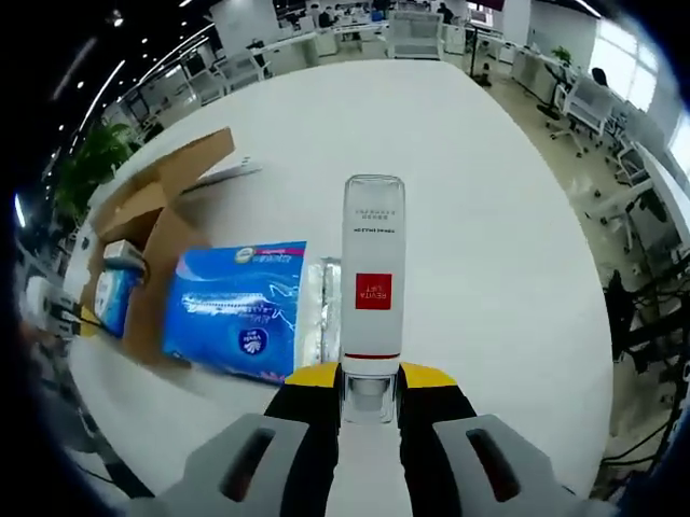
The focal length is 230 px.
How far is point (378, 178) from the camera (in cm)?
9.4
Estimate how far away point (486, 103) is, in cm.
35.4
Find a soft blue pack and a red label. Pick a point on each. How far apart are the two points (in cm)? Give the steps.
Soft blue pack: pixel (231, 312), depth ≈ 12.5 cm
Red label: pixel (372, 285), depth ≈ 9.3 cm
Difference across the image ≈ 9.1 cm
Depth difference = 12.5 - 9.3 = 3.2 cm
Total distance = sqrt(difference across the image^2 + depth difference^2) = sqrt(9.1^2 + 3.2^2) = 9.6 cm
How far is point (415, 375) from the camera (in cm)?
9.0
